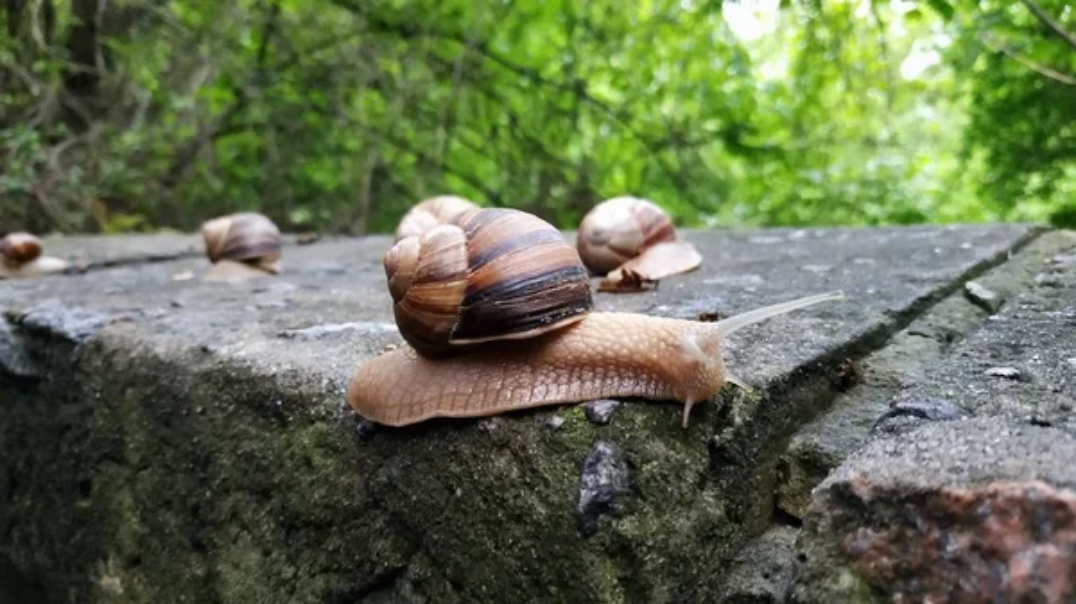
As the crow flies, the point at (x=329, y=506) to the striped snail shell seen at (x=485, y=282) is 53 millimetres.
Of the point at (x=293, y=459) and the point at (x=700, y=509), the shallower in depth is the point at (x=700, y=509).
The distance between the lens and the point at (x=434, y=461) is 230 millimetres.
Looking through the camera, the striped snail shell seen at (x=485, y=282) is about 242 millimetres away.
